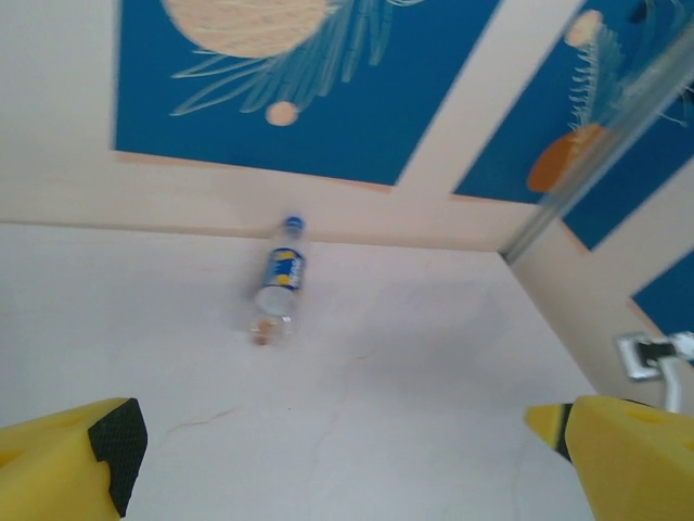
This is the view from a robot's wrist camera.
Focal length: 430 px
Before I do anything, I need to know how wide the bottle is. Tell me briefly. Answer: roughly 5 cm
